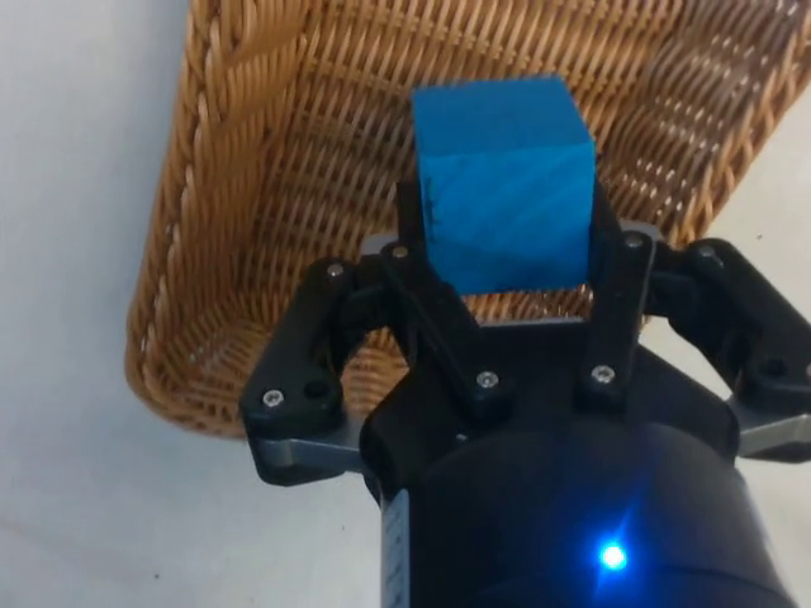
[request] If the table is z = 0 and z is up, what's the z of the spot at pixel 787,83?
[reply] around 2.6 in
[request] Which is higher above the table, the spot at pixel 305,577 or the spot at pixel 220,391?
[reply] the spot at pixel 220,391
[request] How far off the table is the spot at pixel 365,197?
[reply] around 0.7 in
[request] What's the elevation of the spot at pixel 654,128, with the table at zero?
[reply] around 1.2 in
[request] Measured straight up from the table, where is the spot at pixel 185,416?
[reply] around 2.5 in
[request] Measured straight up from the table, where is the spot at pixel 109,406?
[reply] around 0.0 in
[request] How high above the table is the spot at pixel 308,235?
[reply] around 0.6 in
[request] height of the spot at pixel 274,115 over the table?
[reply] around 0.8 in
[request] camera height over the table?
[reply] around 11.8 in
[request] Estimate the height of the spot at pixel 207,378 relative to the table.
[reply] around 1.8 in
